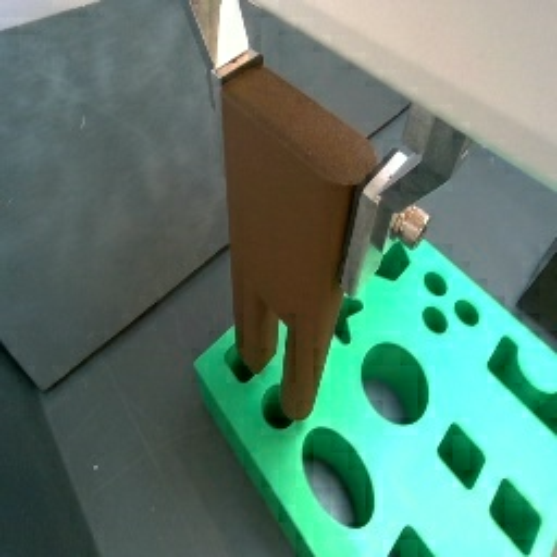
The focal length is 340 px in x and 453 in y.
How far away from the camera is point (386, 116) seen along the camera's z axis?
530 mm

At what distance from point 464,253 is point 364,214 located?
35.6 cm

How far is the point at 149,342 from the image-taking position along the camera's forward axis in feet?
1.073

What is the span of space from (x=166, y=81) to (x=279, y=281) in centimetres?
25.8

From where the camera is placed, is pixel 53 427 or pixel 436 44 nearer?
pixel 436 44

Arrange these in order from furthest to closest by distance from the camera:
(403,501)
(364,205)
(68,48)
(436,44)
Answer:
(68,48), (403,501), (364,205), (436,44)

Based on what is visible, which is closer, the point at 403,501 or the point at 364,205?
the point at 364,205

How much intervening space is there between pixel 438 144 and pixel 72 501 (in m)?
0.293

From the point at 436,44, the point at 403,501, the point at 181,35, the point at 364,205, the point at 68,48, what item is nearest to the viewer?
the point at 436,44

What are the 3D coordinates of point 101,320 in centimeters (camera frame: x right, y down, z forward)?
(-15.8, 2.8, 31.4)

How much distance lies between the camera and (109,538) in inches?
9.77

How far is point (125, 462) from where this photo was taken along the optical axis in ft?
0.899

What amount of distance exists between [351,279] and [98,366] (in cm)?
27.1

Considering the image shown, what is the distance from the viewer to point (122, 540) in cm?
24.8

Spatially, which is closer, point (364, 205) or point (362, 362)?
point (364, 205)

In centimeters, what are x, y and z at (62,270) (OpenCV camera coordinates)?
(-18.3, -0.7, 29.5)

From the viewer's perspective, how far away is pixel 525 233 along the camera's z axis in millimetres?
423

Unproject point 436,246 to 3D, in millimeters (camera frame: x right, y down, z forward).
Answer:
(198, -31, 408)

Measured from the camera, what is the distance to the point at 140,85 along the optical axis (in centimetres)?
32.4

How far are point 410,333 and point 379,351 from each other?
0.028m

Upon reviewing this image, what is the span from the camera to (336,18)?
0.075m

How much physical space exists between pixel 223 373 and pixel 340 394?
9.0 cm

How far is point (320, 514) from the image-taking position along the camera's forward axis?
8.52 inches
